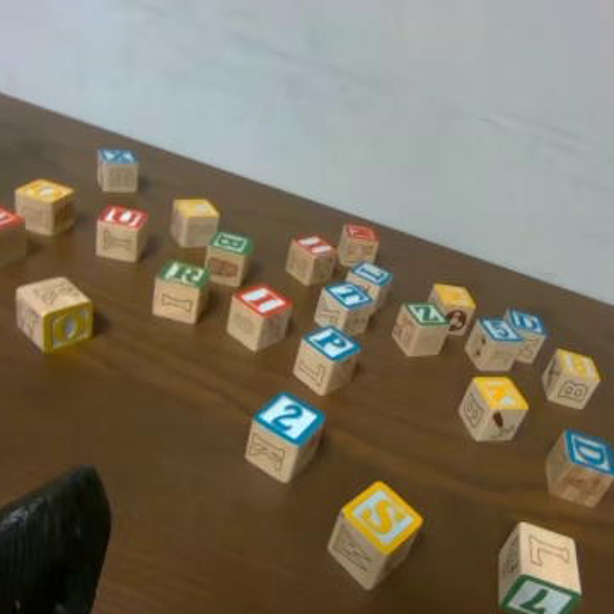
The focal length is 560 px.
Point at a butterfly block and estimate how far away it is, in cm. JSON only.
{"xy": [582, 471], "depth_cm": 33.2}
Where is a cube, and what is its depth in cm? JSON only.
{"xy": [52, 304], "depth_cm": 31.7}
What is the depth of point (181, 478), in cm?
28.1
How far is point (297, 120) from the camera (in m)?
0.58
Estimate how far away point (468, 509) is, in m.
0.32
